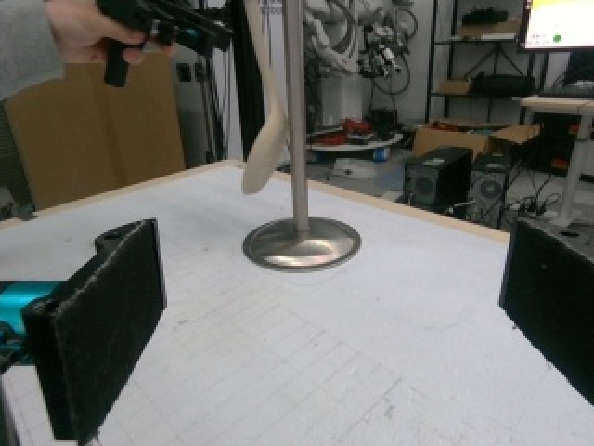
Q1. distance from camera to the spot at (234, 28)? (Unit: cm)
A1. 145.3cm from the camera.

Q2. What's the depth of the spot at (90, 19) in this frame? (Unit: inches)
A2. Roughly 15.7in.

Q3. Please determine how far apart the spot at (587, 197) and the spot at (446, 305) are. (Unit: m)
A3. Looks like 2.414m.

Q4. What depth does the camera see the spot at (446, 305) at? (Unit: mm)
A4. I'd estimate 378mm.

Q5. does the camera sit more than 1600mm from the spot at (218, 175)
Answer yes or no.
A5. no

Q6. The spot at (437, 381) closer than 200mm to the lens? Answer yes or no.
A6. no

